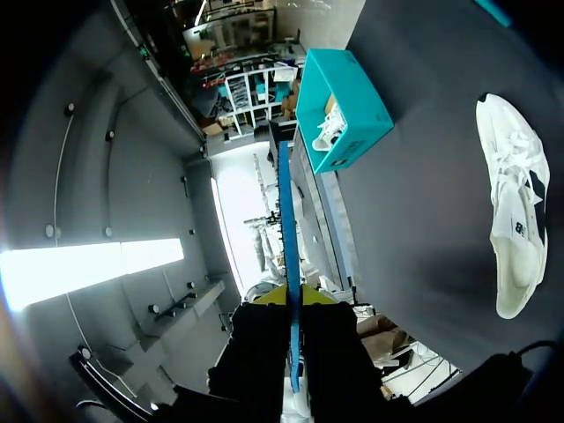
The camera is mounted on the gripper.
The range from the camera to the spot at pixel (161, 290) is 2.48 m.
The straight-line distance between the spot at pixel (378, 284) and the spot at pixel (393, 328) is 0.89 m.
Measured from the camera, the spot at pixel (402, 189) is 0.42 m away.
Of the spot at pixel (393, 328) and the spot at pixel (194, 152), the lower depth value goes to the spot at pixel (393, 328).
